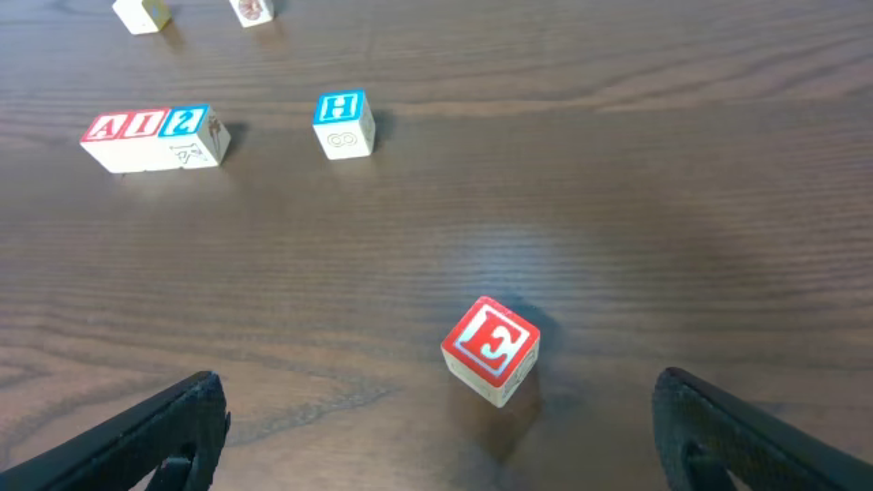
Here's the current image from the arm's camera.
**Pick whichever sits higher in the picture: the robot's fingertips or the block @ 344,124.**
The block @ 344,124.

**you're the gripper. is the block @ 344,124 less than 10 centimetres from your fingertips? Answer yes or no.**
No.

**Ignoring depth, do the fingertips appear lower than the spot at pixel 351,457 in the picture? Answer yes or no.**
No.

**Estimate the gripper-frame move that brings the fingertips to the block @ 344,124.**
5.5 centimetres to the left, 2.5 centimetres up, 20.5 centimetres forward.

